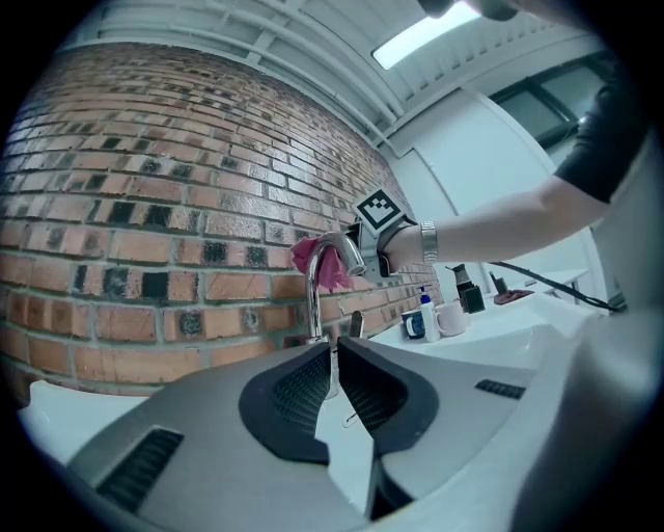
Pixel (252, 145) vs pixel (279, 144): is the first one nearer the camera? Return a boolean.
true
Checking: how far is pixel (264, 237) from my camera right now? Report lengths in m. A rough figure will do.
0.32 m
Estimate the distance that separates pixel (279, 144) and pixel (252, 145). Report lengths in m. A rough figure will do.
0.12 m
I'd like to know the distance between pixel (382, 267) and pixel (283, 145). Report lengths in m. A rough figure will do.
0.54 m
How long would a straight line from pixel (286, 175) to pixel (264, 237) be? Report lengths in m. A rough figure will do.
0.24 m
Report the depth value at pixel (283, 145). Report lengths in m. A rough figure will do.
0.47 m
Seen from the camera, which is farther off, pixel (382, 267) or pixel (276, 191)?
pixel (276, 191)
